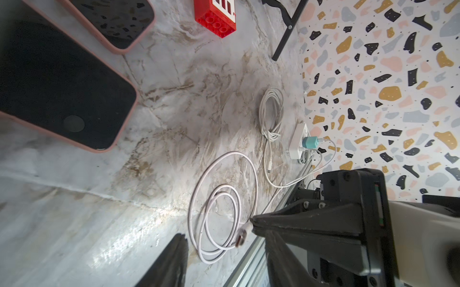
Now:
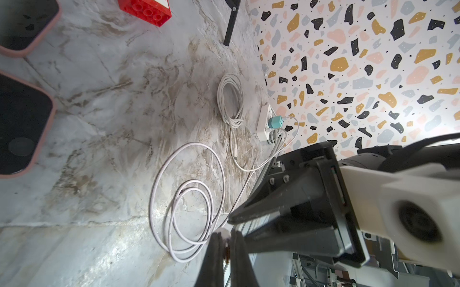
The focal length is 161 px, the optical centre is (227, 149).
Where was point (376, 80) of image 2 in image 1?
[433, 116]
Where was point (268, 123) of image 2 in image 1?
[302, 141]
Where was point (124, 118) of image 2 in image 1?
[182, 117]
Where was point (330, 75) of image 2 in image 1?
[377, 103]
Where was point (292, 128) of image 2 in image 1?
[324, 151]
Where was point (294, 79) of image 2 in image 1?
[335, 101]
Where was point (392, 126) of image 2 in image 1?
[447, 170]
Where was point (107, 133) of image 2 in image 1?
[168, 127]
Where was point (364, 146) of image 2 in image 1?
[407, 186]
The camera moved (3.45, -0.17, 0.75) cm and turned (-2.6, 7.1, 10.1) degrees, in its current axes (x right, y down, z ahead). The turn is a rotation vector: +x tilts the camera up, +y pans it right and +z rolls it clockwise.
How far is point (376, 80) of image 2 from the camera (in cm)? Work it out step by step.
In image 1: (433, 116)
Lens distortion: small, but non-square pixels can throw off triangulation
Estimated depth ≈ 68.9 cm
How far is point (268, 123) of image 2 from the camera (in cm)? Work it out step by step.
In image 1: (302, 141)
Lens distortion: small
With the camera's turn undone = (302, 141) rotated by (2.6, -7.1, -10.1) degrees = (276, 123)
Disparity in x = 276 - 268 = 8 px, too small to triangulate
Estimated depth ≈ 62.2 cm
